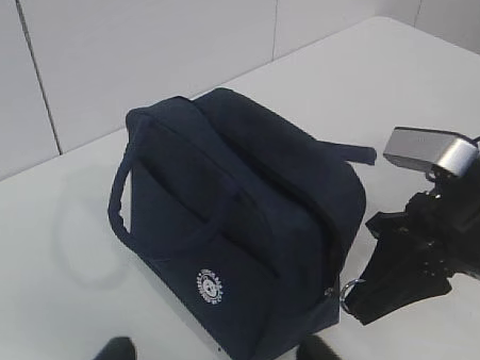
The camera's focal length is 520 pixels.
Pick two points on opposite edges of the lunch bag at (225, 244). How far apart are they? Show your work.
Physical span: about 22.1 cm
Endpoints: (205, 329), (259, 105)
Span in pixels = sqrt((259 - 205)^2 + (329 - 105)^2) = 230 px
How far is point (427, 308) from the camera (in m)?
0.55
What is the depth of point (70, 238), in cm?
62.2
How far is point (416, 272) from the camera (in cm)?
39.6
